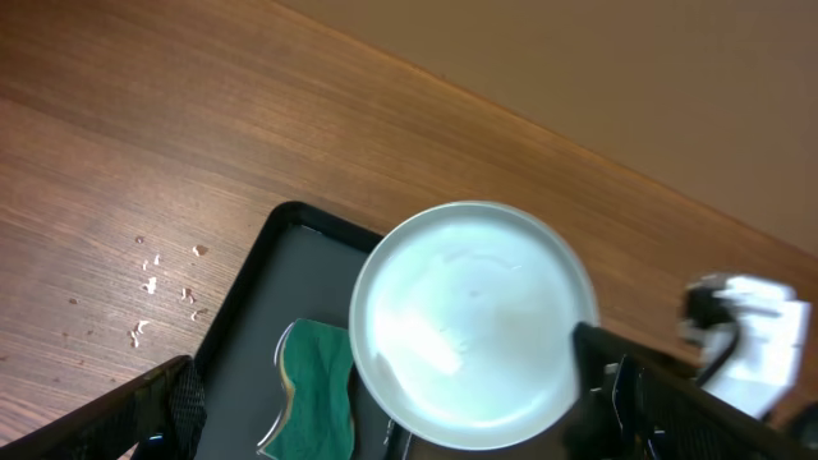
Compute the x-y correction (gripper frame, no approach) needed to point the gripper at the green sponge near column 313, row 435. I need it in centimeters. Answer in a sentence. Move the gripper 7.7 centimeters to the left and 22.4 centimeters down.
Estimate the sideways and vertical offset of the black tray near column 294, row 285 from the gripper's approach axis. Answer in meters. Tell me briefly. It's 0.111 meters to the left and 0.152 meters down.
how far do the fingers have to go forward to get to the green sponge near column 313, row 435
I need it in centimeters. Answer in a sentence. The fingertips would draw even with the green sponge near column 313, row 435 after a forward move of 15.6 centimeters.
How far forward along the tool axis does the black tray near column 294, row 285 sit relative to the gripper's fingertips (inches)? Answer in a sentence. Counting only the direction the gripper points, the black tray near column 294, row 285 is ahead of the jaw tips by 10.5 inches.
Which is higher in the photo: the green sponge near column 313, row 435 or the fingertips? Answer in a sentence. In the photo, the fingertips appear higher than the green sponge near column 313, row 435.
